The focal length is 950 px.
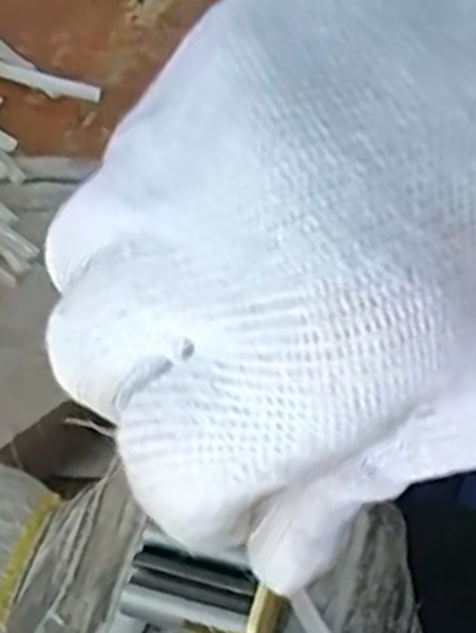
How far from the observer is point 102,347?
0.163 m

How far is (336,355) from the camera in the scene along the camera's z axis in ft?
0.485

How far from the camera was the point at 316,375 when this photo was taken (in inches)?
5.87

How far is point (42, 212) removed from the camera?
0.526 meters

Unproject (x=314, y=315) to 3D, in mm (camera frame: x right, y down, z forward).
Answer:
(12, 0, 148)

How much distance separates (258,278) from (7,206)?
0.403 m

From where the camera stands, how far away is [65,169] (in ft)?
1.819

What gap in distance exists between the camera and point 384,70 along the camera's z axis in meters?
0.148

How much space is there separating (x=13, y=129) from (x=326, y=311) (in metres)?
0.455

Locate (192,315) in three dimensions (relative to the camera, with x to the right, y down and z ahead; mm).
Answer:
(-7, 0, 153)

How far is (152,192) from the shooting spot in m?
0.160

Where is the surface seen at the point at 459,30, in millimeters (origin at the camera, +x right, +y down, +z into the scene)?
(34, -43, 152)

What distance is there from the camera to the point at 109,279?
0.161 metres

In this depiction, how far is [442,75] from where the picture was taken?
0.481ft
